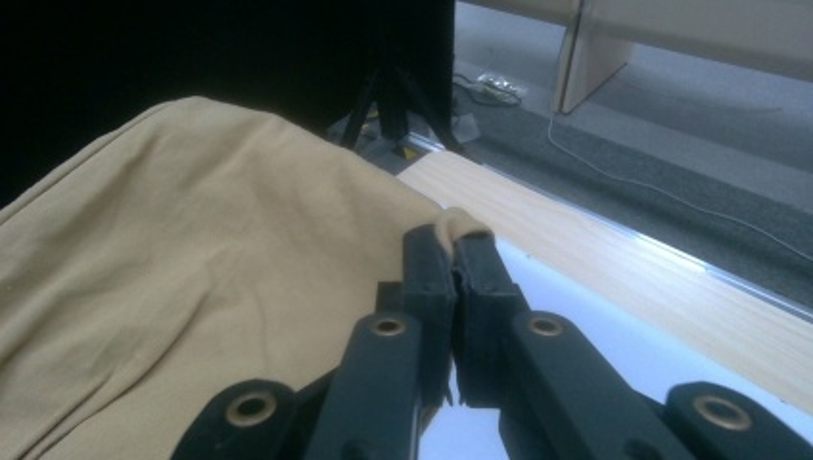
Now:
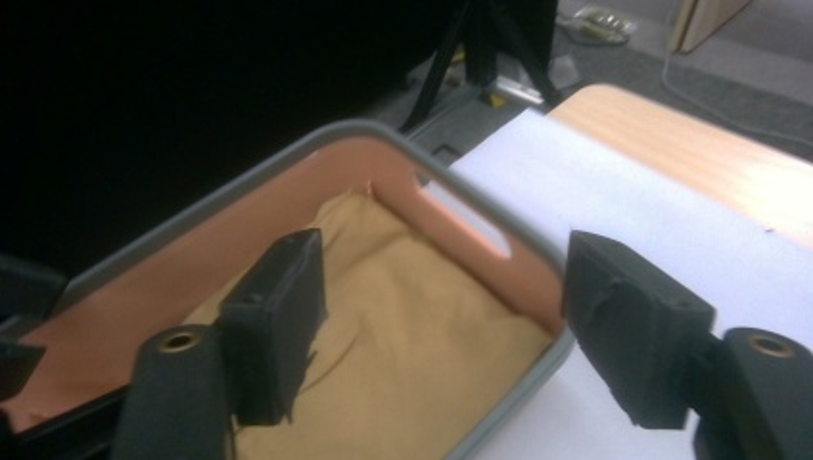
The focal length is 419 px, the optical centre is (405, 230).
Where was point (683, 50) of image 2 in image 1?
[564, 112]
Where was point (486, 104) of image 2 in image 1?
[399, 156]
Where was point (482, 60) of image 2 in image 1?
[394, 117]
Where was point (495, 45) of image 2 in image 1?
[405, 104]
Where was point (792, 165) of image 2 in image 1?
[558, 209]
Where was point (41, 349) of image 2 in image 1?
moved
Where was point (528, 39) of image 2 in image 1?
[431, 100]
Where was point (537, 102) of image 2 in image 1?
[444, 154]
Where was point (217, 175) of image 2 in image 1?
hidden
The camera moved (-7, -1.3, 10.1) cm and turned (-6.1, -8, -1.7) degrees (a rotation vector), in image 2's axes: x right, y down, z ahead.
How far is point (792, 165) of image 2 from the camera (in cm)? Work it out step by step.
Match in image 1: (558, 209)
Lens distortion: small
Corrected for the turn = (558, 209) rotated by (6.1, 8, 1.7) degrees = (632, 167)
Disparity in x = 632 - 792 = -160 px
Pixels from centre = 632 - 405 = 227 px
Depth = (focal length * move right - pixels from centre * move ahead) / disparity = (419 * (-7) - 227 * 10.1) / (-160) = (-2933 - 2292.7) / (-160) = -5225.7 / (-160) = 32.7 cm
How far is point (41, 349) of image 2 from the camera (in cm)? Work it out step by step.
Match in image 1: it moved, so can't triangulate
Depth ~ 15.3 cm
